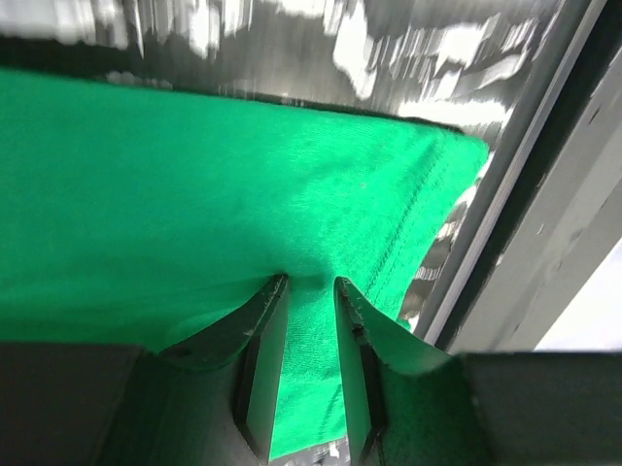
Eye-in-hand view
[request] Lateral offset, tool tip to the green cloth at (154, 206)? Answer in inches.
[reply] Just about 1.7 in to the left.
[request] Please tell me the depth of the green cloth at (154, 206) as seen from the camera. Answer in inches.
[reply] The camera is 4.3 in from the green cloth at (154, 206).
